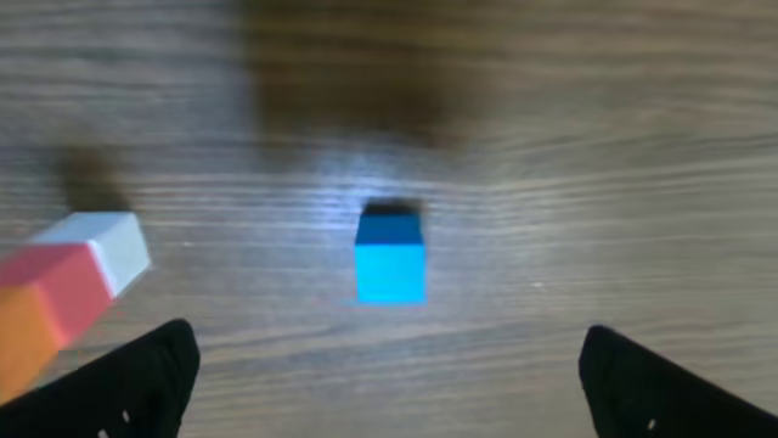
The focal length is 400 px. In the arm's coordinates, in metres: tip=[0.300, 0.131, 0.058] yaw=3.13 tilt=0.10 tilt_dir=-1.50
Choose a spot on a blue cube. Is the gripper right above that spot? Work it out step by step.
Blue cube: pixel (390, 265)
Where the gripper would land: (391, 253)
Gap right in the picture: about 0.000 m
Gap up in the picture: about -0.005 m
Picture right, in the arm's axes = (cos(yaw), sin(yaw)) = (cos(3.13), sin(3.13)) = (-1.000, 0.012)
Picture up, in the arm's axes = (-sin(yaw), cos(yaw)) = (-0.012, -1.000)
Move = gap right * picture right + gap up * picture up = 0.000 * (-1.000, 0.012) + (-0.005) * (-0.012, -1.000) = (0.000, 0.005) m
New position = tip + move = (0.300, 0.131) + (0.000, 0.005) = (0.300, 0.136) m
Distance to move = sqrt(0.000^2 + 0.005^2) = 0.005 m
Lined up (within 0.02 m)? 0.005 < 0.02, so yes
